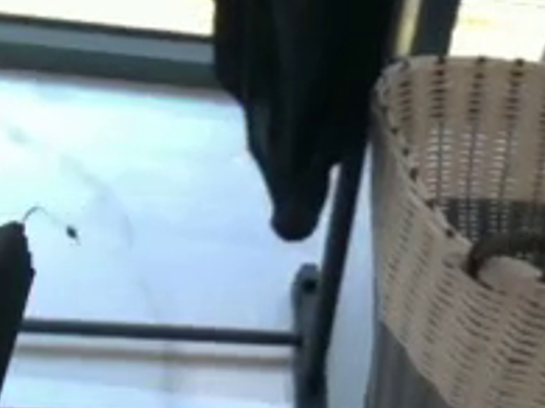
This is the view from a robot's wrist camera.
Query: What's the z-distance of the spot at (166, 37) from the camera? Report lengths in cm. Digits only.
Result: 162.6
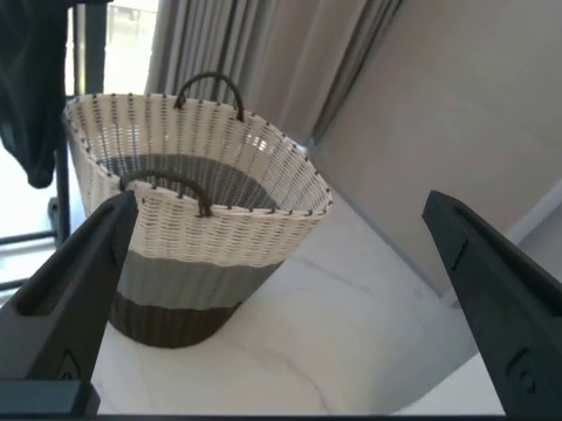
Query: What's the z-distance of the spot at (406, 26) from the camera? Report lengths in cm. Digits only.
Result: 126.2
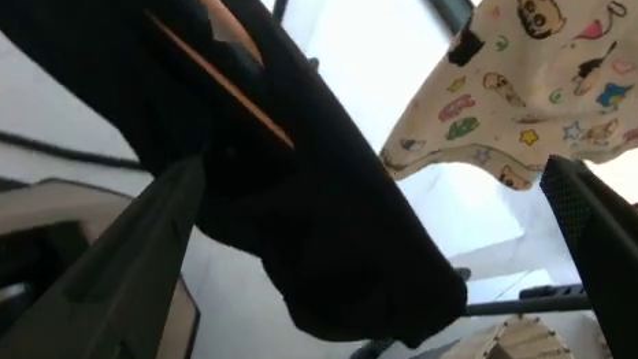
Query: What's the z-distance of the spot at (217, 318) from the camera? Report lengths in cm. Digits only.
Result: 102.2
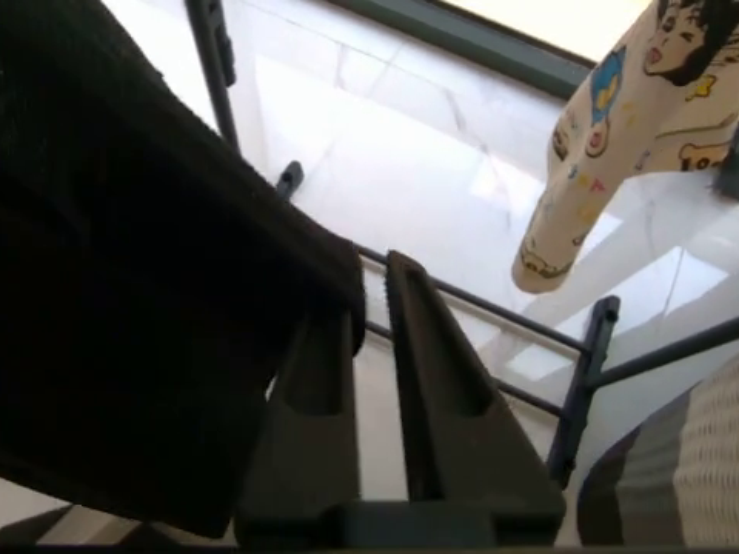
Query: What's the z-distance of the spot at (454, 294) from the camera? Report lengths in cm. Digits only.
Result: 105.0
